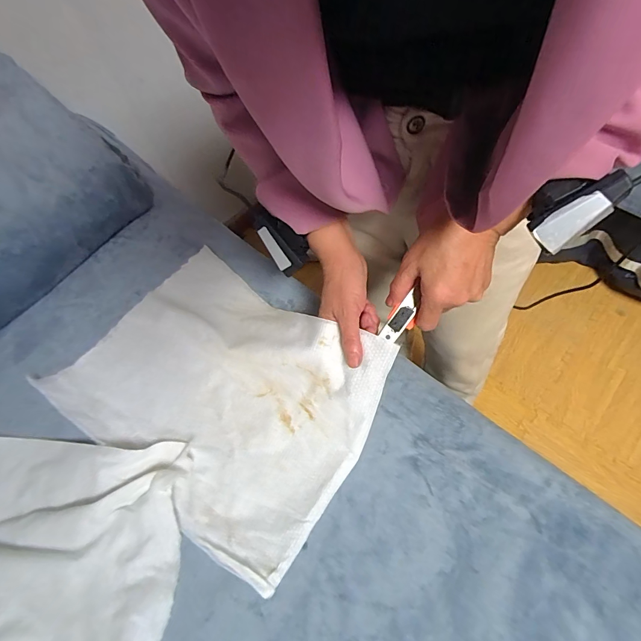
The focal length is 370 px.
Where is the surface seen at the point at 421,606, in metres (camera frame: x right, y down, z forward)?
(0.098, 0.277, 0.354)

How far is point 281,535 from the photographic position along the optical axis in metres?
0.38

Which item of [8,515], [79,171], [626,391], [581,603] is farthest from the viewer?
[626,391]

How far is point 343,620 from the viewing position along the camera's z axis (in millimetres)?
358

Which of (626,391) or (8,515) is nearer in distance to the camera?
(8,515)

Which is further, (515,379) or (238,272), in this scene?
(515,379)

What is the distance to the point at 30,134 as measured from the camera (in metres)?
0.54

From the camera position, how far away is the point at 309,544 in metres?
0.39

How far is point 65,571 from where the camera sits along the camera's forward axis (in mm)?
377

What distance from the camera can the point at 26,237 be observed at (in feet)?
1.67

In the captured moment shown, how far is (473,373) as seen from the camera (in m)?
0.71

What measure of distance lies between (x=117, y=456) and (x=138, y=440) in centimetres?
3.2

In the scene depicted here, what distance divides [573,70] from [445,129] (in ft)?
0.71

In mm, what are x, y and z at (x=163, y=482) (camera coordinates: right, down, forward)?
(-170, 175, 396)

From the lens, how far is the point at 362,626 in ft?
1.16

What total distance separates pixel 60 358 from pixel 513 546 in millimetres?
592

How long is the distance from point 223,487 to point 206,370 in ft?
0.49

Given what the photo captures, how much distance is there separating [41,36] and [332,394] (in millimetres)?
862

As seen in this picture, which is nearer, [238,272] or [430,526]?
[430,526]

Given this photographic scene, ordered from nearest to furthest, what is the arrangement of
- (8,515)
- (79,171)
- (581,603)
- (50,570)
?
(581,603) → (50,570) → (8,515) → (79,171)

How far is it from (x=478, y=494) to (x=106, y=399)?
46.0cm

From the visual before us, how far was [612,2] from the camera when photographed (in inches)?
5.31

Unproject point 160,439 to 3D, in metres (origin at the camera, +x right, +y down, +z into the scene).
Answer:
(-0.193, 0.143, 0.442)
